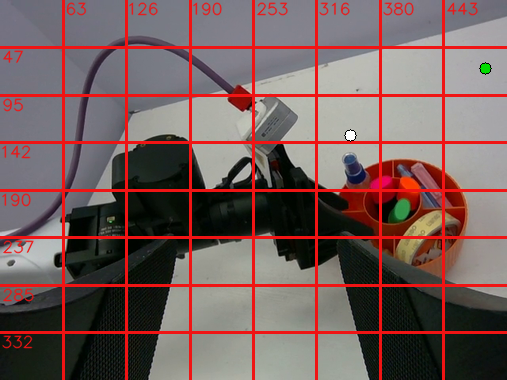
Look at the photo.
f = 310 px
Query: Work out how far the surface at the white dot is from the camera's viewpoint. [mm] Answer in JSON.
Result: {"answer_mm": 578}
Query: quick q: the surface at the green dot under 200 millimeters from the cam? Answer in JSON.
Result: {"answer": false}
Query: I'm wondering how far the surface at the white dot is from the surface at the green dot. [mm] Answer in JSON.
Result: {"answer_mm": 242}
